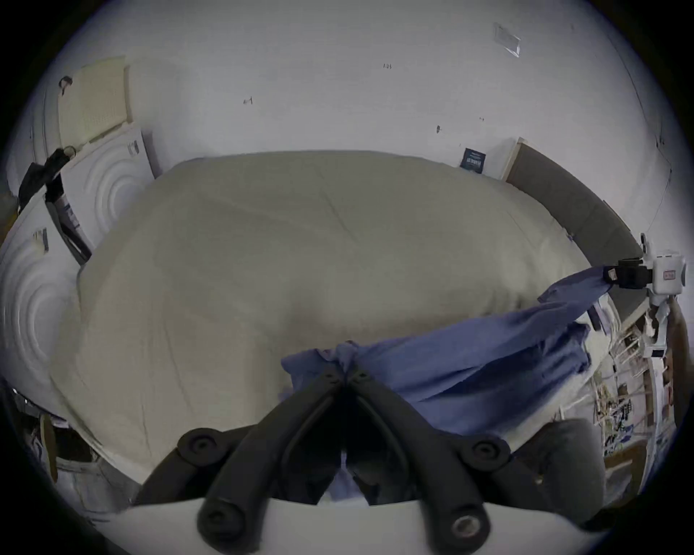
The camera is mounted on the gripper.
From the viewpoint of this photo, the spot at pixel (x=225, y=163) is 26.8 inches away.
The spot at pixel (x=205, y=167) sits deeper in the scene than the spot at pixel (x=390, y=269), by 12.0 inches.
Measured in 3D, the distance from the spot at pixel (x=390, y=269) to the spot at pixel (x=223, y=138) is 42.4 inches.
The camera sees the spot at pixel (x=457, y=259) at a depth of 15.6 inches.
The range from the camera to the spot at pixel (x=223, y=138) is 29.9 inches.
